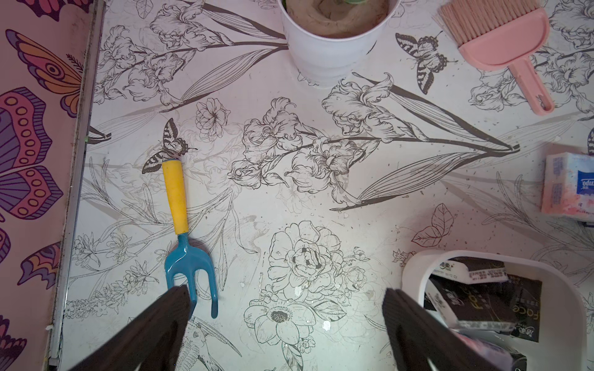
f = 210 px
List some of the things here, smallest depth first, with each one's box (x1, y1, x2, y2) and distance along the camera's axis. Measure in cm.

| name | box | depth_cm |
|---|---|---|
| black packet | [432, 257, 508, 284] | 22.9 |
| black packet | [501, 274, 542, 342] | 23.0 |
| black packet | [425, 275, 516, 332] | 23.0 |
| white flower pot | [277, 0, 400, 87] | 24.0 |
| pink hand brush | [439, 0, 555, 115] | 29.9 |
| blue garden fork | [162, 160, 218, 318] | 29.9 |

